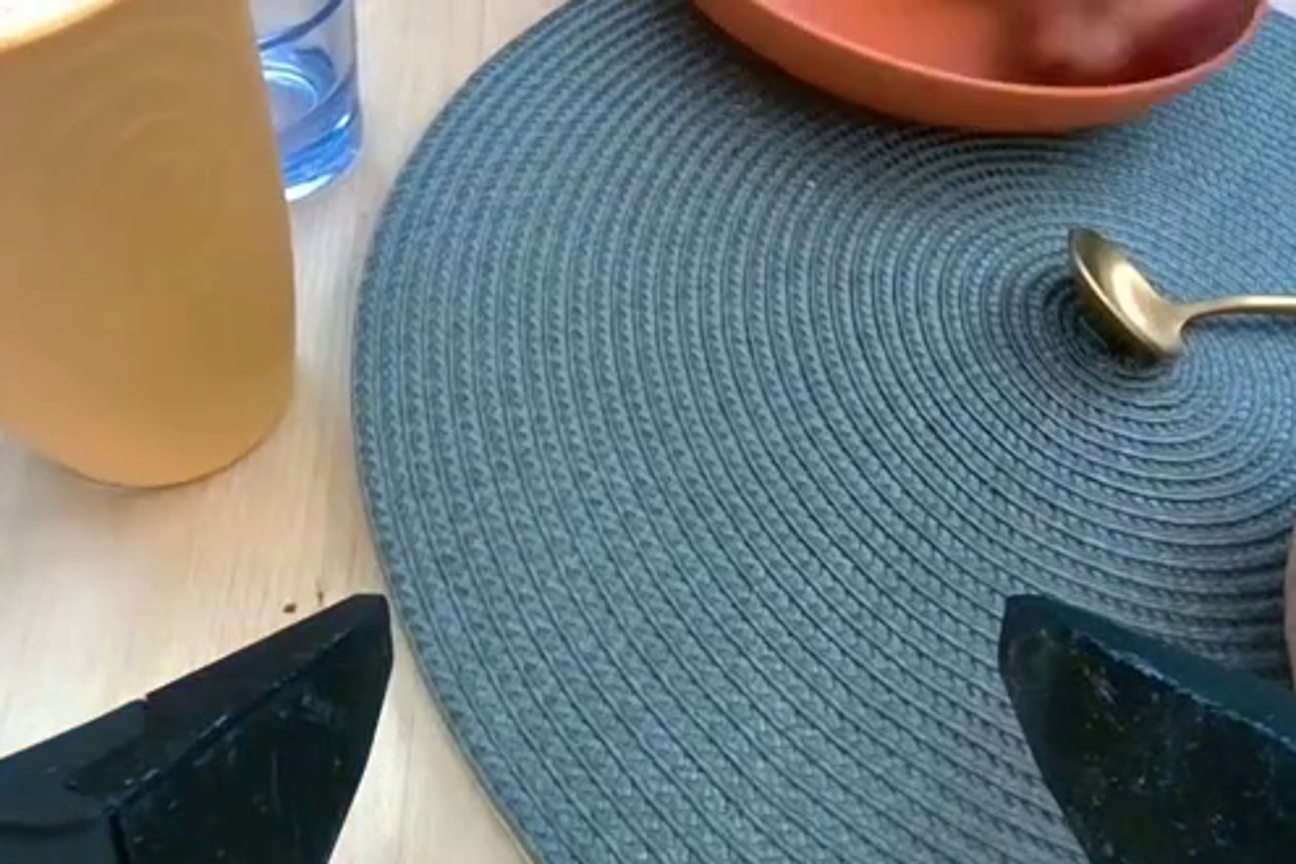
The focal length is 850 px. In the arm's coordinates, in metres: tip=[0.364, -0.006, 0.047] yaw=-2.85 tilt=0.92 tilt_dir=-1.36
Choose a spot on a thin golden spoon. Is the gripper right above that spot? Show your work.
Thin golden spoon: pixel (1137, 318)
Where the gripper would land: (638, 737)
Offset right in the picture ~ 0.122 m
Offset up in the picture ~ 0.100 m
Picture right, in the arm's axes = (cos(yaw), sin(yaw)) = (cos(-2.85), sin(-2.85)) = (-0.958, -0.287)
Picture up, in the arm's axes = (-sin(yaw), cos(yaw)) = (0.287, -0.958)
Move = offset right * picture right + offset up * picture up = 0.122 * (-0.958, -0.287) + 0.100 * (0.287, -0.958) = (-0.088, -0.131) m
Goal = tip + move = (0.364, -0.006) + (-0.088, -0.131) = (0.276, -0.137) m
Distance to move = sqrt((-0.088)**2 + (-0.131)**2) = 0.158 m
Lined up (within 0.02 m)? 0.158 >= 0.02, so no
